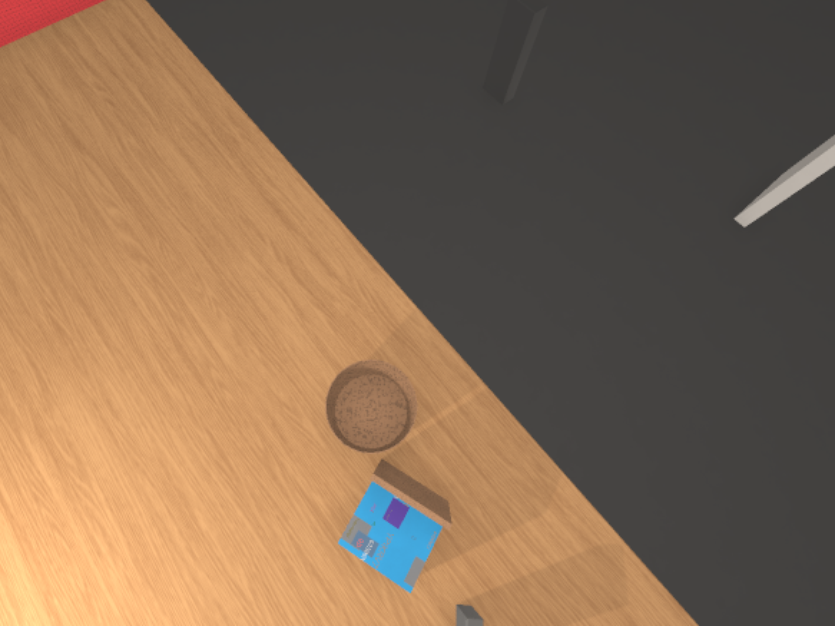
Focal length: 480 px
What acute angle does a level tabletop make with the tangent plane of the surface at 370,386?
0°
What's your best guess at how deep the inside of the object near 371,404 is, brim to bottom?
6cm
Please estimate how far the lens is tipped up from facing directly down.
20°
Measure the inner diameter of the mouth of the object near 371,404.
13cm
